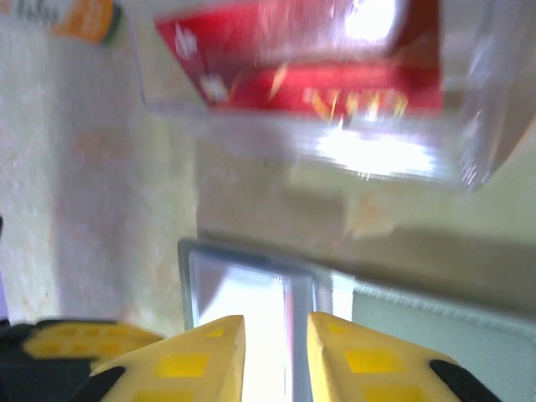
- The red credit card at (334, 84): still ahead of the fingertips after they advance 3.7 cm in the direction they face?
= No
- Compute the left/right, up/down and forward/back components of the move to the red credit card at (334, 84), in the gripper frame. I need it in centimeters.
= right 1.5 / up 6.4 / forward 2.3
